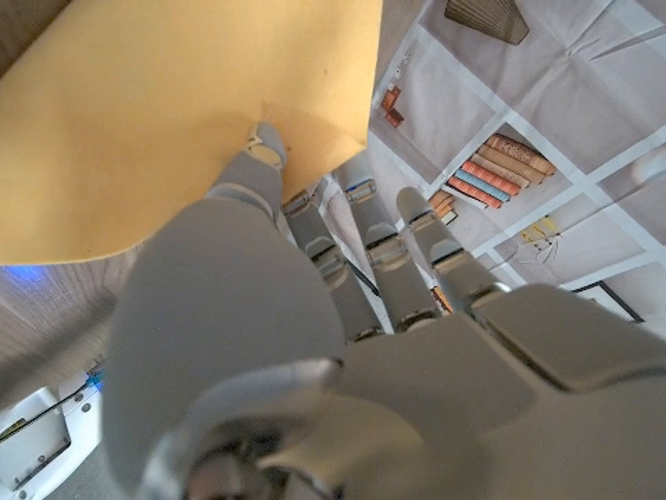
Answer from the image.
So how far away from us is point column 637, row 246 in this picture in centimetres? -> In this image, the depth of point column 637, row 246 is roughly 52.2 centimetres.
how much farther is point column 600, row 203 compared to point column 35, row 24
I need it in centimetres. -> The depth gap between point column 35, row 24 and the farther point column 600, row 203 is 38.7 centimetres.
How do point column 652, row 300 and point column 579, row 106 compare, which is closer to the camera? -> Comparing point column 652, row 300 with point column 579, row 106, the nearer to the camera is point column 579, row 106.
I'd like to know the distance between point column 627, row 257 and point column 637, row 246. I need it in centimetres. -> Point column 627, row 257 and point column 637, row 246 are 2.2 centimetres apart.
Point column 493, row 150 — depth in centimetres? -> Point column 493, row 150 sits 56.4 centimetres from the camera.
